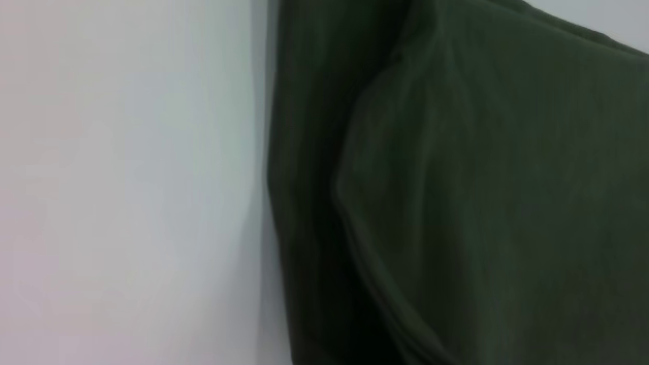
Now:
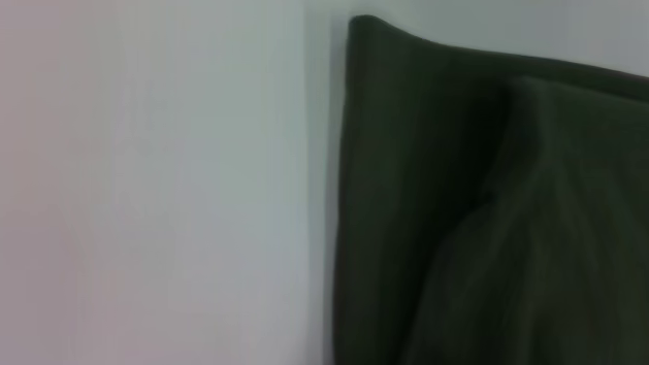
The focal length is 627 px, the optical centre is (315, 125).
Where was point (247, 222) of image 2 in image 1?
[203, 64]
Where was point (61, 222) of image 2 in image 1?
[48, 40]
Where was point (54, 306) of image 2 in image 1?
[42, 108]
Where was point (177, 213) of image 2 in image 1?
[146, 49]
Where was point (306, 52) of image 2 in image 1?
out of view
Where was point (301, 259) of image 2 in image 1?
[247, 100]
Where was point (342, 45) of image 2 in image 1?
out of view
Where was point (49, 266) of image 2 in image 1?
[38, 75]
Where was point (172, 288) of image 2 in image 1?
[142, 108]
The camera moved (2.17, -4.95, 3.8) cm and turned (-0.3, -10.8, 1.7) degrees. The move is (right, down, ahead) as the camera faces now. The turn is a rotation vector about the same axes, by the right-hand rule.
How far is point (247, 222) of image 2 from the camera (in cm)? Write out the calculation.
In image 1: (203, 64)
Lens distortion: small
Without the rotation = (203, 64) rotated by (0.3, 10.8, -1.7) degrees = (321, 63)
Shift in y = 63 - 222 = -159 px
Pixels from centre = 63 - 125 = -62 px
Depth = (focal length · move down - pixels from centre · move ahead) / shift = (627 · (-4.95) - (-62) · 3.8) / (-159) = (-3103.65 - (-235.6)) / (-159) = -2868.05 / (-159) = 18.0 cm
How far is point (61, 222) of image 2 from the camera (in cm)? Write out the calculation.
In image 1: (48, 40)
Lens distortion: small
Without the rotation = (48, 40) rotated by (0.3, 10.8, -1.7) degrees = (176, 48)
Shift in y = 48 - 222 = -174 px
Pixels from centre = 48 - 125 = -77 px
Depth = (focal length · move down - pixels from centre · move ahead) / shift = (627 · (-4.95) - (-77) · 3.8) / (-174) = (-3103.65 - (-292.6)) / (-174) = -2811.05 / (-174) = 16.2 cm
